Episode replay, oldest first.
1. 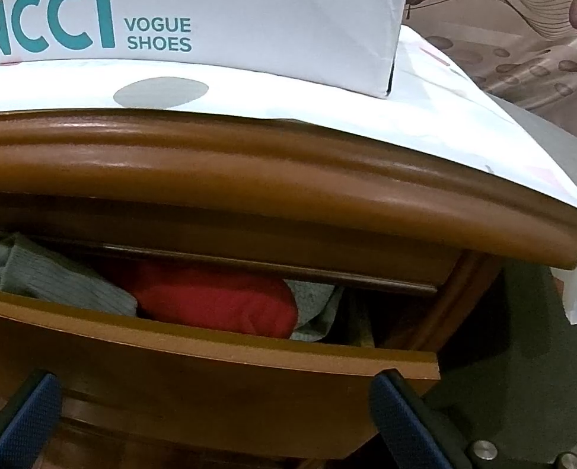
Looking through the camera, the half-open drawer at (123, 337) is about 14.3 cm away.
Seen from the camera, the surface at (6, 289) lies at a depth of 14.5 cm.
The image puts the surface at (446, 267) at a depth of 17.2 cm.
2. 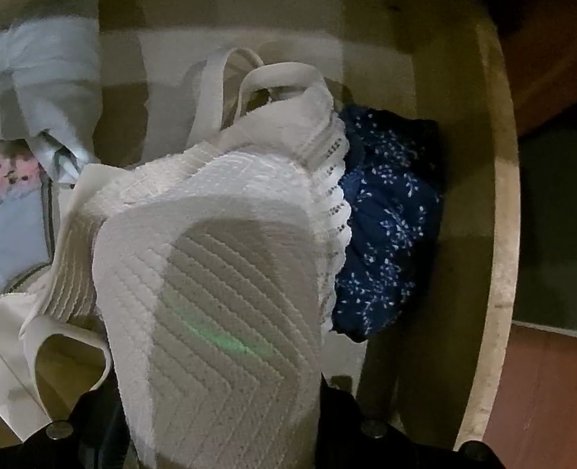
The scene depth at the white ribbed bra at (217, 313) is 7.9 cm.
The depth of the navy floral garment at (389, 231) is 12.8 cm.
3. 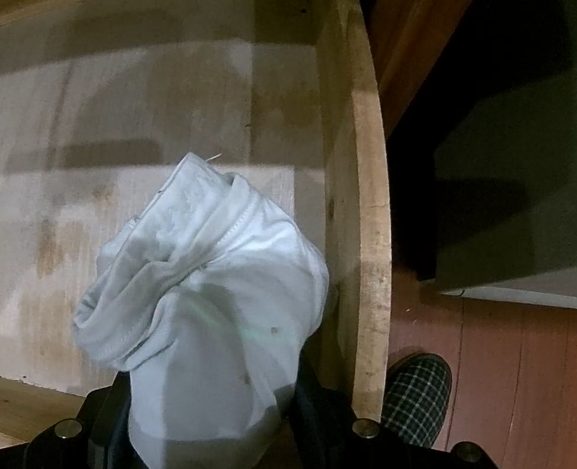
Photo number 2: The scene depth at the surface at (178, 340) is 7.6 cm.
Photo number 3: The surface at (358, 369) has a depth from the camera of 10.2 cm.
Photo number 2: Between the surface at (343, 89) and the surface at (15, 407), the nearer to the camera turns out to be the surface at (15, 407).
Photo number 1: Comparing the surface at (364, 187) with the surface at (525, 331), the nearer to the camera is the surface at (364, 187).
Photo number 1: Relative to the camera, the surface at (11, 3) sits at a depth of 12.8 cm.
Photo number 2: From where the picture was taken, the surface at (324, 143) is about 13.1 cm away.
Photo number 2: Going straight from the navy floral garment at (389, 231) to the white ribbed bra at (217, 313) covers 7.4 cm.
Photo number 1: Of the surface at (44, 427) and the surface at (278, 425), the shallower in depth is the surface at (44, 427).
